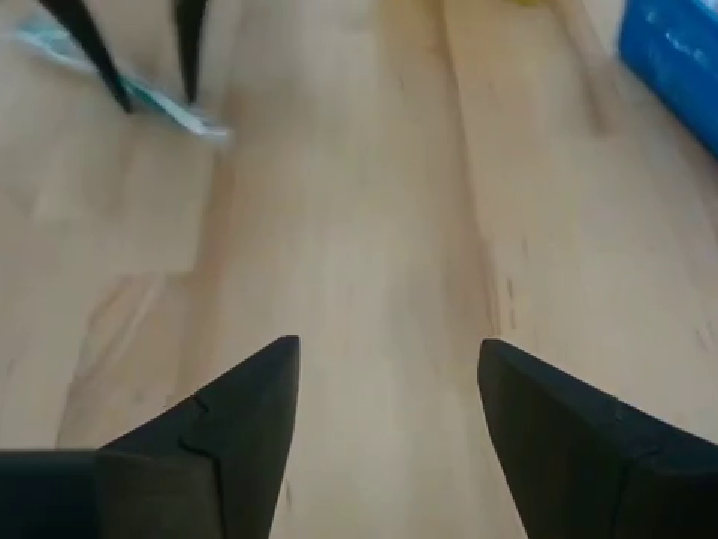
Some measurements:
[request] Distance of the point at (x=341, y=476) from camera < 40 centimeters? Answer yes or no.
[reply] yes
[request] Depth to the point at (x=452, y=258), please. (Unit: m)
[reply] 0.232 meters
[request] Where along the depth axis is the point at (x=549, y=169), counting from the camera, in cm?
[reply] 25.5 centimeters
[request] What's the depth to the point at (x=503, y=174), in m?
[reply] 0.255 meters
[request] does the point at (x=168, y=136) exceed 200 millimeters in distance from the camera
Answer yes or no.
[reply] yes
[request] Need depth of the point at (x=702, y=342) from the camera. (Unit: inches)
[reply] 8.2 inches
